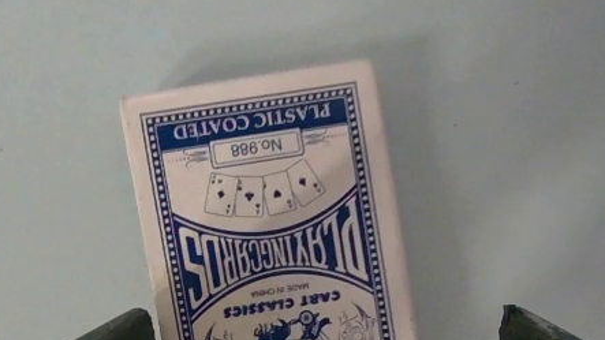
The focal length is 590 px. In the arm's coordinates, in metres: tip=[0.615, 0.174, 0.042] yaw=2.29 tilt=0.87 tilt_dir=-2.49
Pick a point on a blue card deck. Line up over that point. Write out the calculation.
Blue card deck: pixel (269, 247)
Spot straight below the gripper: (323, 314)
Offset right in the image ≈ -0.014 m
Offset up in the image ≈ 0.018 m
Image right, in the arm's axes = (cos(yaw), sin(yaw)) = (cos(2.29), sin(2.29)) = (-0.659, 0.752)
Image up, in the arm's axes = (-sin(yaw), cos(yaw)) = (-0.752, -0.659)
Move = offset right * image right + offset up * image up = -0.014 * (-0.659, 0.752) + 0.018 * (-0.752, -0.659) = (-0.004, -0.022) m
New position = tip + move = (0.615, 0.174) + (-0.004, -0.022) = (0.611, 0.152) m
Length of the move = sqrt((-0.004)^2 + (-0.022)^2) = 0.022 m
Already lined up (within 0.02 m)? 0.022 >= 0.02, so no
